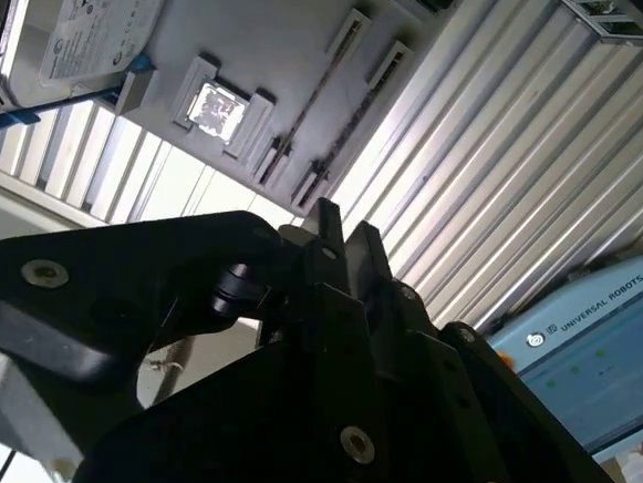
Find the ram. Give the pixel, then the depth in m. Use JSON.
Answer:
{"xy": [323, 82], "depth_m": 0.326}

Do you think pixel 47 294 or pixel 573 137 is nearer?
pixel 47 294

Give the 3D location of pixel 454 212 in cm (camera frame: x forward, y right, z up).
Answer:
(38.4, 11.7, 2.6)

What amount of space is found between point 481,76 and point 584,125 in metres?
0.096

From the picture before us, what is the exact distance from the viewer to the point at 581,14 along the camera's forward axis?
0.301 metres

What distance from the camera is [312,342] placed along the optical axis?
0.266 ft

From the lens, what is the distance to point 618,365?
16.59 inches

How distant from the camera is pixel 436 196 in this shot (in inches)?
14.87

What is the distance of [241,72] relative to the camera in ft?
1.064

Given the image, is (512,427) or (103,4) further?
(103,4)

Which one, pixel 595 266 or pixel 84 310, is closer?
pixel 84 310

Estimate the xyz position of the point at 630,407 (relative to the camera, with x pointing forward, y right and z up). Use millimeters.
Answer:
(446, 322, -172)

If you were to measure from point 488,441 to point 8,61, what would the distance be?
0.755 ft

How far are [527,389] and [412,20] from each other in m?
0.280

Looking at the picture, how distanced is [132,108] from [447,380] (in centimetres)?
31.5

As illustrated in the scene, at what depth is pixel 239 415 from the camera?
0.223 feet

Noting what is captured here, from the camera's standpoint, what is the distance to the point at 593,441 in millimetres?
470

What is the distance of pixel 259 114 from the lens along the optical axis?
332mm
